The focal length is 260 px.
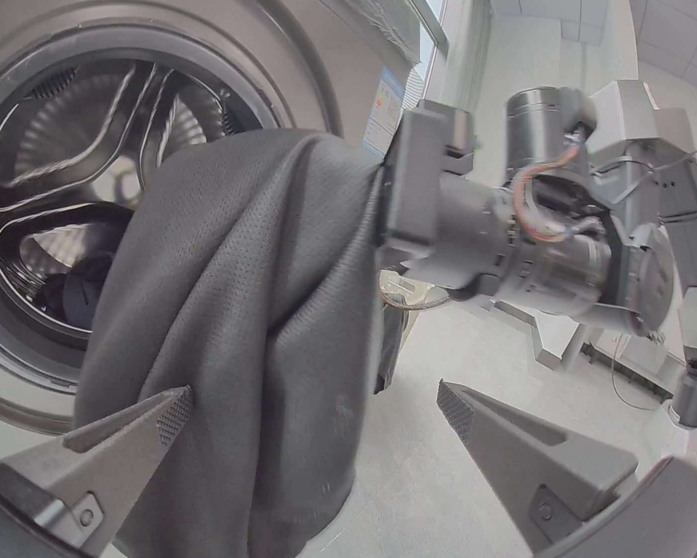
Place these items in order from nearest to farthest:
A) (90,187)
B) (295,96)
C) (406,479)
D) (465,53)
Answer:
(295,96)
(90,187)
(406,479)
(465,53)

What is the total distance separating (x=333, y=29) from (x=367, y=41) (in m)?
0.056

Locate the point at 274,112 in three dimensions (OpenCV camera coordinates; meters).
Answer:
(-0.063, -0.147, 0.196)

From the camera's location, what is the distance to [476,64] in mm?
1678

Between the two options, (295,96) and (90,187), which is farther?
(90,187)

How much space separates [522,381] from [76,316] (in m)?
1.623

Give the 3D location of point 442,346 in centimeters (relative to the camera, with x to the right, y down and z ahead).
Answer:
(46.9, 33.6, 126.0)

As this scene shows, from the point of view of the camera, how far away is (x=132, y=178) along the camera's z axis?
1.029ft

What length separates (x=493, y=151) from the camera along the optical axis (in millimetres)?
1982

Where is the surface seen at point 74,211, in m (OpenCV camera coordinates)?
(-0.428, -0.100, 0.262)

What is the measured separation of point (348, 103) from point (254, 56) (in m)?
0.118

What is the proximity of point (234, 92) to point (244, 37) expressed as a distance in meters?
0.050

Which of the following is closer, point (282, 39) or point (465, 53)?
point (282, 39)

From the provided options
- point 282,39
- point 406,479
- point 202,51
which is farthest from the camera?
point 406,479

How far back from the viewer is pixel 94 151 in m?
0.248

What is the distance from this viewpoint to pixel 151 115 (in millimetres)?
297

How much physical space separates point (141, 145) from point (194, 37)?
292mm

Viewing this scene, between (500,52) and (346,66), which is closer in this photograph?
(346,66)

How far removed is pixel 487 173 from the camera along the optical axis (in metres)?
2.054

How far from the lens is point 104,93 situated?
0.750ft

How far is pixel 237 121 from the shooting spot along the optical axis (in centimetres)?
20.5

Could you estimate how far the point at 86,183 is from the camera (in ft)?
0.847

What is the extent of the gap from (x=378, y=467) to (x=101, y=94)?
2.917 feet
